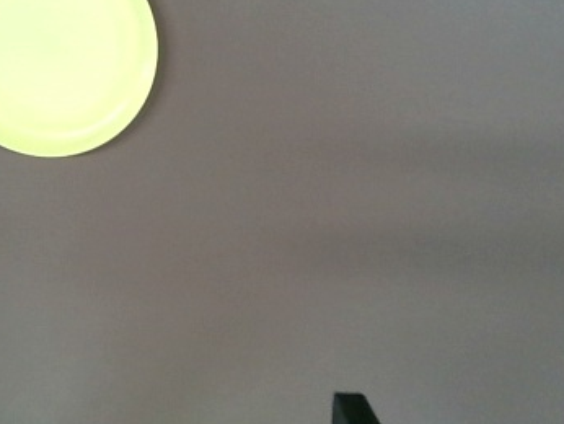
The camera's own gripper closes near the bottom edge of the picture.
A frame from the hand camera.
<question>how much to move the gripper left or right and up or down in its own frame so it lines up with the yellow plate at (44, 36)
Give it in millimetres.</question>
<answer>Move the gripper 110 mm to the left and 135 mm up.</answer>
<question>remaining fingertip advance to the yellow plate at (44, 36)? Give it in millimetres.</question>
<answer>Roughly 380 mm.</answer>
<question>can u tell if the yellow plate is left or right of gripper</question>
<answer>Looks like left.</answer>
